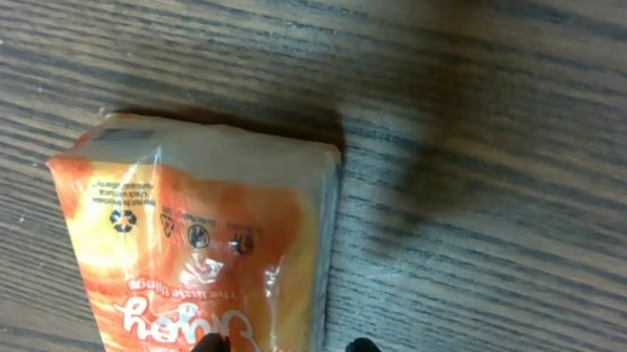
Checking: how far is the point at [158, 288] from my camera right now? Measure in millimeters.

87 millimeters

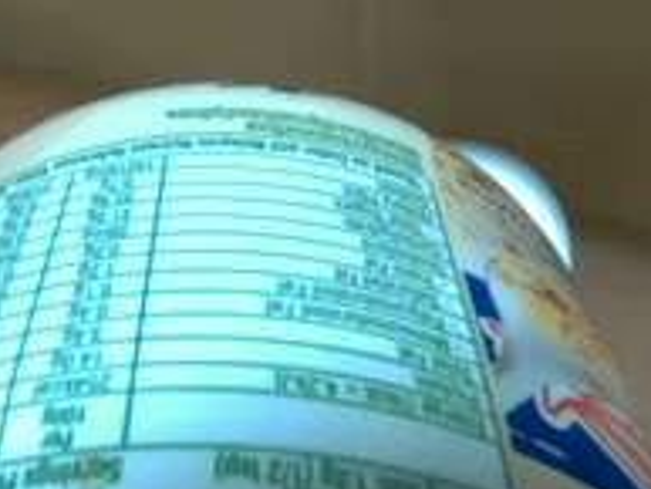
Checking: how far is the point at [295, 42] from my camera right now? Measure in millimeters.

322 millimeters

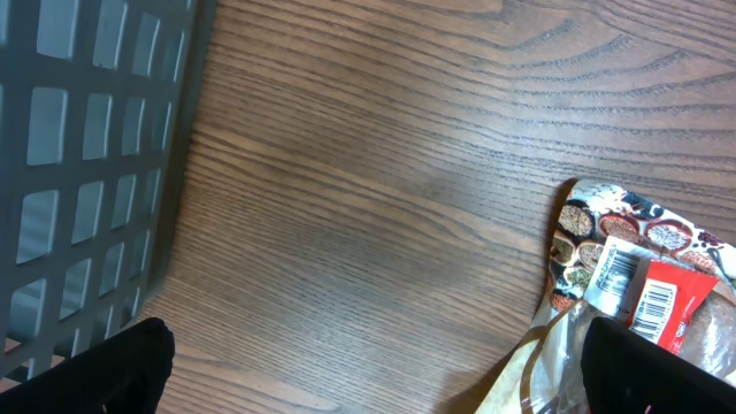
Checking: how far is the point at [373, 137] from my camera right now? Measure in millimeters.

231 millimeters

